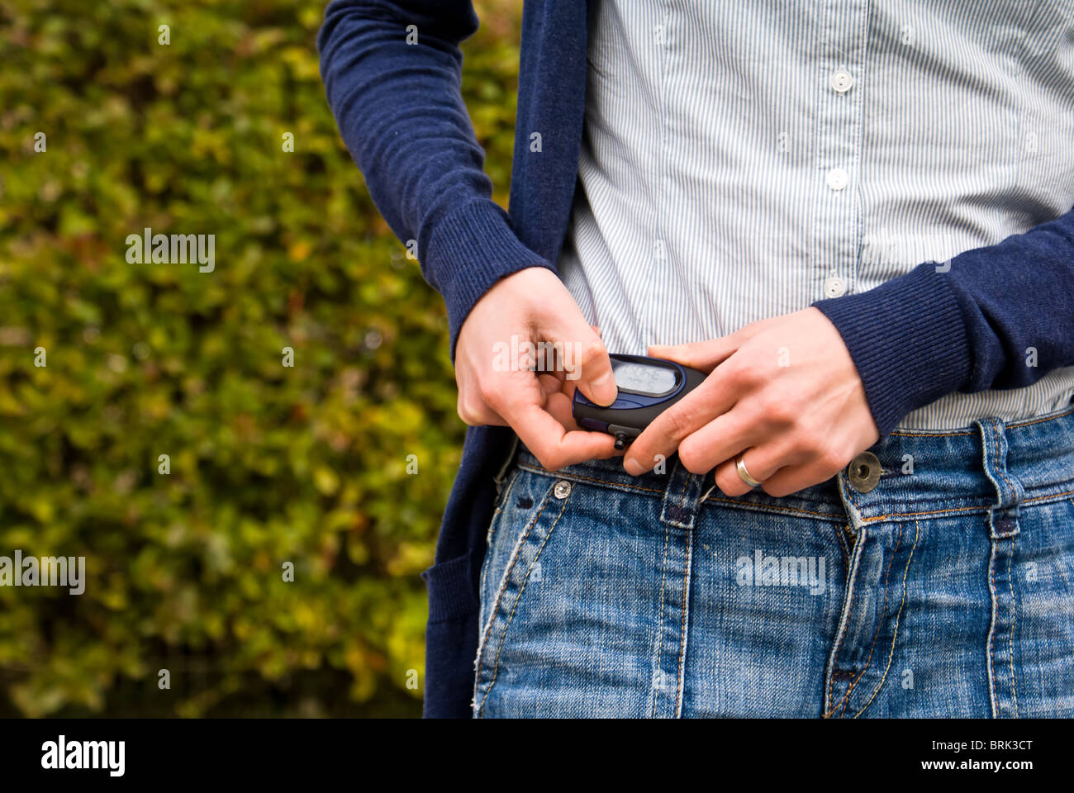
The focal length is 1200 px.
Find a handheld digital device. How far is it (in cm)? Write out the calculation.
Position in the image: (636, 396)
Opposite edges: (579, 425), (695, 368)
Size in pixels = √((695 - 579)² + (425 - 368)²) = 129 px
Physical size ≈ 6.6 cm
Depth = focal length × physical size / size in pixels = 1200 × 6.6 / 129 = 61.4 cm
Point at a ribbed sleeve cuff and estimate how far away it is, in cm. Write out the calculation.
Position in the image: (903, 342)
Opposite edges: (897, 279), (910, 410)
Size in pixels = √((910 - 897)² + (410 - 279)²) = 132 px
Physical size ≈ 6.4 cm
Depth = focal length × physical size / size in pixels = 1200 × 6.4 / 132 = 58.2 cm
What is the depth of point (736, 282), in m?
0.624
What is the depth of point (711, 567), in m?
0.606
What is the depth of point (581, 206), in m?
0.703
